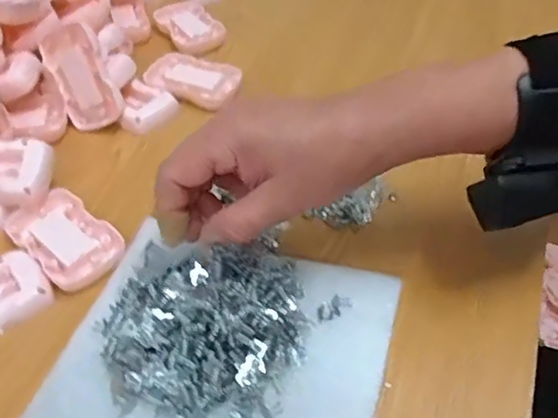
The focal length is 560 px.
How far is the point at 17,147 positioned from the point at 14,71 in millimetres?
107

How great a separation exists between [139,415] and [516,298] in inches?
9.83

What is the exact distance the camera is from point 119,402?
310 millimetres

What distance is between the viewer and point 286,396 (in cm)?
31.5

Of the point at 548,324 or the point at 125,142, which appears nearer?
the point at 125,142

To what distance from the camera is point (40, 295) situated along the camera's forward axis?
0.359m

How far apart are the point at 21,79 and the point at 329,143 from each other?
323 millimetres

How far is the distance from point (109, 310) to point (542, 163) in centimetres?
26.8

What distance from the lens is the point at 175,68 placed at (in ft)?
1.811

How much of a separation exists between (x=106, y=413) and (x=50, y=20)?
393 millimetres

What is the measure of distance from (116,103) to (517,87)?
12.82 inches

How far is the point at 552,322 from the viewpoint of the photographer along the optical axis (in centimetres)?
113.3

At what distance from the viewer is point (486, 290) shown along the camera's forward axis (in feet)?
1.258

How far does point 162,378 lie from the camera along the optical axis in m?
0.309

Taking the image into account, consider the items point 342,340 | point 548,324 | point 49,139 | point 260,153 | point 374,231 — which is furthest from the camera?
point 548,324

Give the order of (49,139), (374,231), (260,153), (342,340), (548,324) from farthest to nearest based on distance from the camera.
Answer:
(548,324) → (49,139) → (374,231) → (342,340) → (260,153)

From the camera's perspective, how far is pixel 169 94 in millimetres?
514

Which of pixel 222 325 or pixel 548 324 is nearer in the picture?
pixel 222 325

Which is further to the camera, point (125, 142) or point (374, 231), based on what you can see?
point (125, 142)

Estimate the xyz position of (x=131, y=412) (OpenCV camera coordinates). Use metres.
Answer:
(-0.082, 0.113, 0.307)

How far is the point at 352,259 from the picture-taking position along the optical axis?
0.404 m

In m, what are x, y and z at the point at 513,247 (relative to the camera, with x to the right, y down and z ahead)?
(0.162, 0.027, 0.397)

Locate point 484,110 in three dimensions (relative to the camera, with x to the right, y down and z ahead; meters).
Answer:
(0.107, -0.052, 0.299)
